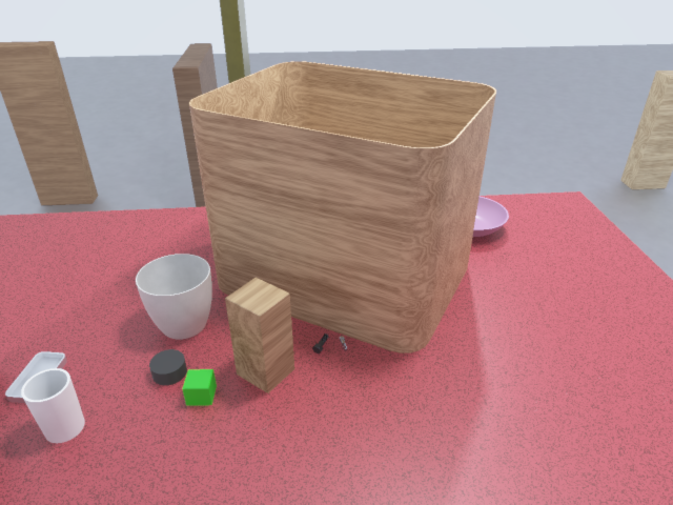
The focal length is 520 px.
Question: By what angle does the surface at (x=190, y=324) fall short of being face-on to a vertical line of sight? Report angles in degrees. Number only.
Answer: 75

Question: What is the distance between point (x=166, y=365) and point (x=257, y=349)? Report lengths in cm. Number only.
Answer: 13.4

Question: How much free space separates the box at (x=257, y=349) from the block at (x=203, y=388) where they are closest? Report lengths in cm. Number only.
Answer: 3.0

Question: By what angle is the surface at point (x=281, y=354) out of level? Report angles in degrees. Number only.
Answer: 90

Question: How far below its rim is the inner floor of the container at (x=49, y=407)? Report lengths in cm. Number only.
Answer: 6.8

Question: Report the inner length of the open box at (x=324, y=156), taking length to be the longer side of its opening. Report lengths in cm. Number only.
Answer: 35.5

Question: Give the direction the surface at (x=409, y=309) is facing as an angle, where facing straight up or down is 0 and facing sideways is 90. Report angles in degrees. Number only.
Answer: 90

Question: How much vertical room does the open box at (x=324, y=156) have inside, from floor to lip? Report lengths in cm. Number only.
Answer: 29.4

